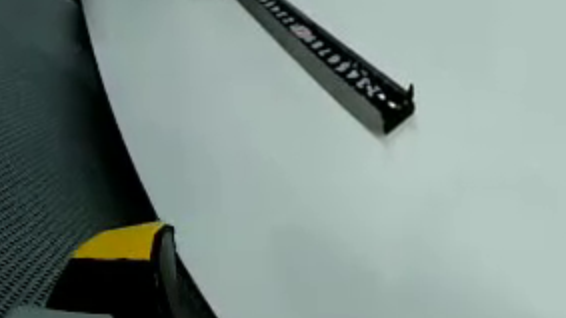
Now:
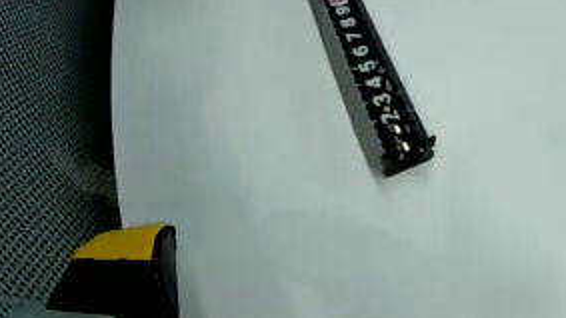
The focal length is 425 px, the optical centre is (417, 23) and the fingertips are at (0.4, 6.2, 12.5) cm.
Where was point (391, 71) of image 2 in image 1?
[362, 62]
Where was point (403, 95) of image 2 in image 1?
[377, 74]
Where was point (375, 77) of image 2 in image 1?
[352, 71]
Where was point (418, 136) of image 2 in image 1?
[399, 93]
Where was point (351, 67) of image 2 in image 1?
[333, 71]
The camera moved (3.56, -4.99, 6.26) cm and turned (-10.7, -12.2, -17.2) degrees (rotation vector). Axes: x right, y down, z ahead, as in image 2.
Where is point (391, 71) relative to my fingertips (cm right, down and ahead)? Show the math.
Same point in image 1: (362, 62)
Lens distortion: small
With the camera's turn undone = (362, 62) rotated by (10.7, 12.2, 17.2) degrees = (455, -21)
Shift in y = -21 - 71 = -92 px
Pixels from centre = -21 - 23 = -44 px
Depth = (focal length · move down - pixels from centre · move ahead) / shift = (425 · (-4.99) - (-44) · 6.26) / (-92) = (-2120.75 - (-275.44)) / (-92) = -1845.31 / (-92) = 20.1 cm
Right of the camera = (x - centre x) · depth / focal length = (391 - 417) · 20.1 / 425 = -1.2 cm
Down from the camera = (y - centre y) · depth / focal length = (71 - 23) · 20.1 / 425 = 2.3 cm
From the fingertips = (right, down, depth) - fingertips = (-1.2, 2.3, 20.1) - (0.4, 6.2, 12.5) = (-1.6, -3.9, 7.6) cm
Between the fingers? no
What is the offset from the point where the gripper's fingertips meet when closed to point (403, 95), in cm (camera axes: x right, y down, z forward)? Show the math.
Same point in image 1: (377, 74)
Lens distortion: small
With the camera's turn undone = (377, 74) rotated by (10.7, 12.2, 17.2) degrees = (465, -5)
Shift in y = -5 - 95 = -100 px
Pixels from centre = -5 - 23 = -28 px
Depth = (focal length · move down - pixels from centre · move ahead) / shift = (425 · (-4.99) - (-28) · 6.26) / (-100) = (-2120.75 - (-175.28)) / (-100) = -1945.47 / (-100) = 19.5 cm
Right of the camera = (x - centre x) · depth / focal length = (403 - 417) · 19.5 / 425 = -0.6 cm
Down from the camera = (y - centre y) · depth / focal length = (95 - 23) · 19.5 / 425 = 3.3 cm
From the fingertips = (right, down, depth) - fingertips = (-0.6, 3.3, 19.5) - (0.4, 6.2, 12.5) = (-1.0, -2.9, 7.0) cm
Between the fingers? no
